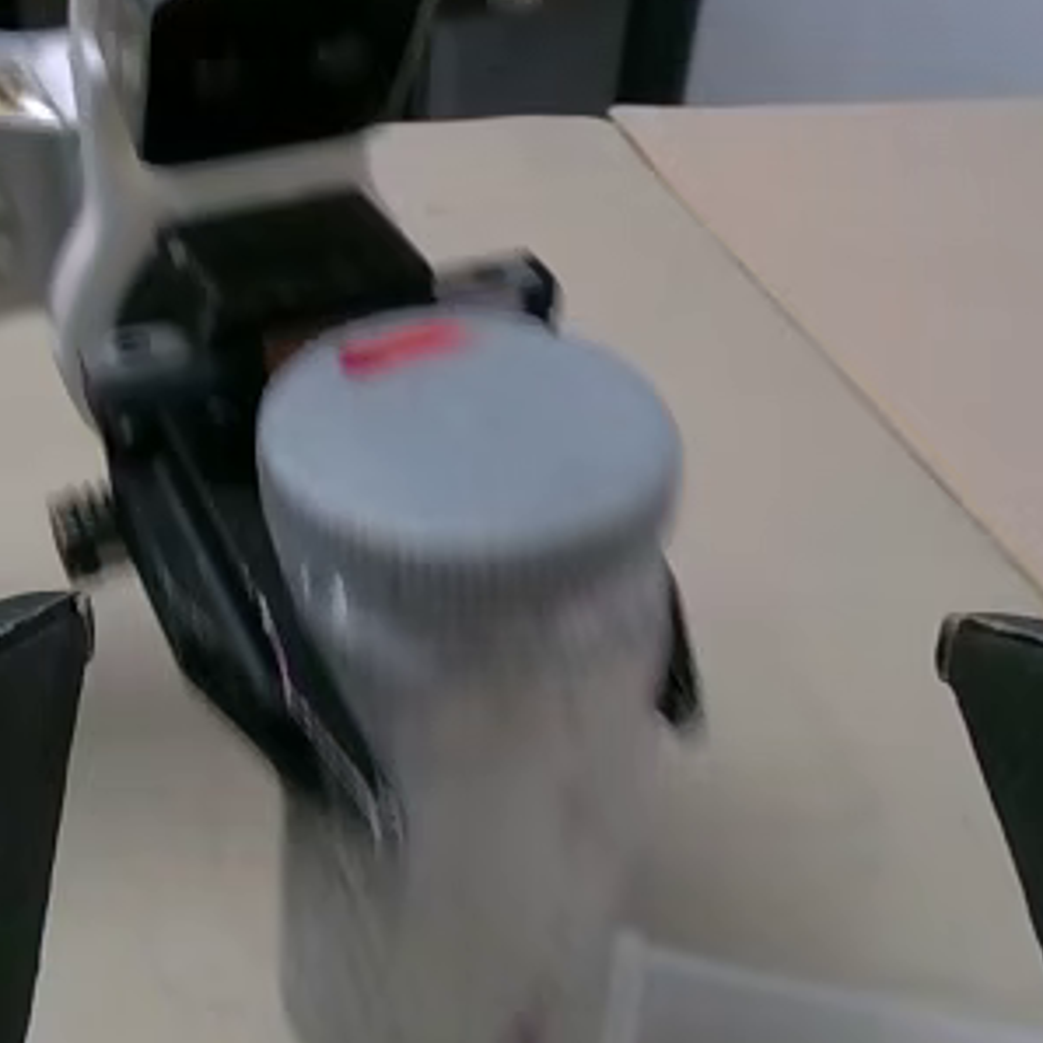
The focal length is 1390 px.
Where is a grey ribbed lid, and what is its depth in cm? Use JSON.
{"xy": [449, 453], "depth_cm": 16.0}
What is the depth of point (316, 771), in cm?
16.8
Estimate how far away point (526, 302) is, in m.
0.246
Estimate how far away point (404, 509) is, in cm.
15.0
